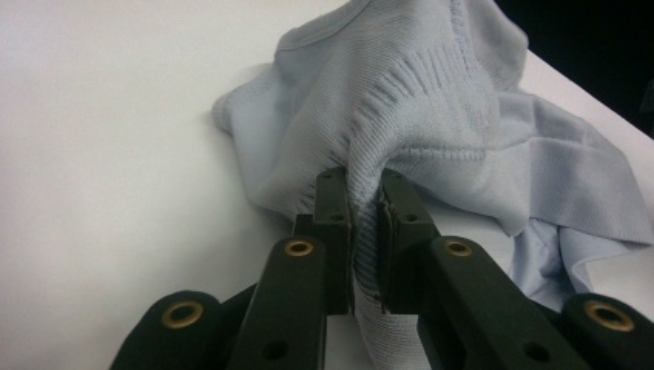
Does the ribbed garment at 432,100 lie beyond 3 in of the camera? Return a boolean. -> true
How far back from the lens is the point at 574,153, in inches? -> 8.4 in
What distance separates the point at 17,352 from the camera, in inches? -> 5.0 in
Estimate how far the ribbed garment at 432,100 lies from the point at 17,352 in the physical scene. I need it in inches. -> 7.0 in
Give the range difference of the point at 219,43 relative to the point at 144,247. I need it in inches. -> 4.5 in
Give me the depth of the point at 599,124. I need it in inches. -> 15.2 in
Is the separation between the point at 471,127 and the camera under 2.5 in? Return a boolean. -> false
